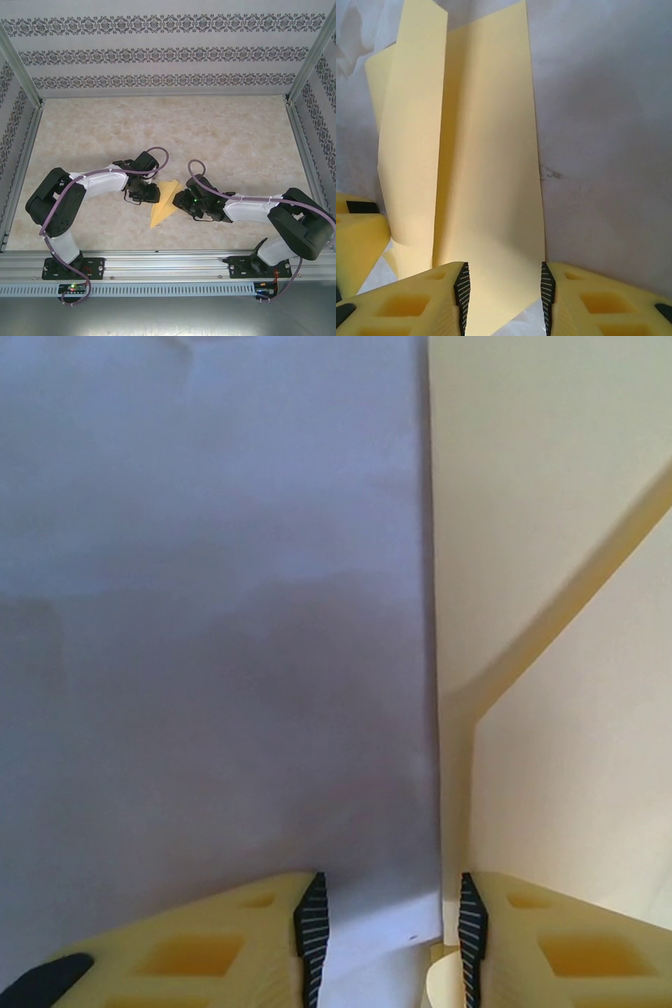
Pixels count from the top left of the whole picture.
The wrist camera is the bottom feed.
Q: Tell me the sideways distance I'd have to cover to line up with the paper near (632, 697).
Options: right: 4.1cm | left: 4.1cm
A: right: 4.1cm
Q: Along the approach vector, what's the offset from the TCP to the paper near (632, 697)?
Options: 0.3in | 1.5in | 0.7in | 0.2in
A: 0.7in
